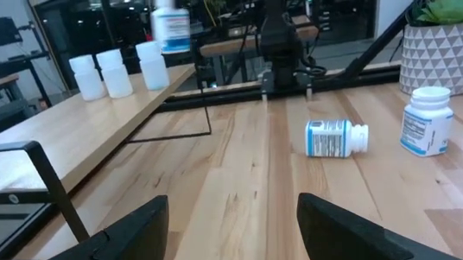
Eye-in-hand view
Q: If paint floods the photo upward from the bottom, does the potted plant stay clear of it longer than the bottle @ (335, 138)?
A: yes
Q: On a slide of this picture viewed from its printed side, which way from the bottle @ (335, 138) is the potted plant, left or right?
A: right
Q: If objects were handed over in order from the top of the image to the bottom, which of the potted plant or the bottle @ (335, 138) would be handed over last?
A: the bottle
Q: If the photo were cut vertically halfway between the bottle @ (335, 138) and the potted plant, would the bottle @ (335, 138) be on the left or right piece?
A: left
